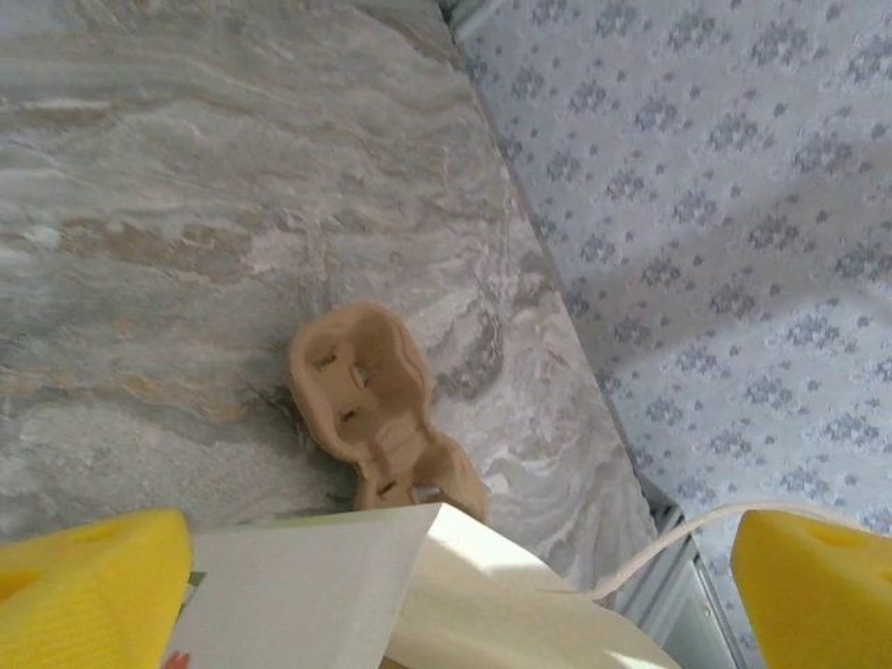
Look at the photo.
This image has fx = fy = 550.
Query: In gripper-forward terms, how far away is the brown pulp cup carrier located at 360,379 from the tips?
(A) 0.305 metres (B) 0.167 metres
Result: A
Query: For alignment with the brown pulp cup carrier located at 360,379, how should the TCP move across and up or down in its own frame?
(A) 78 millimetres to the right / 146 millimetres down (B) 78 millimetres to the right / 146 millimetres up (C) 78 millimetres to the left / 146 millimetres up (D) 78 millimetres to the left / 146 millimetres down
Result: D
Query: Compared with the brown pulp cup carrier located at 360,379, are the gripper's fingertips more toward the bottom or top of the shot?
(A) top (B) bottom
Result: B
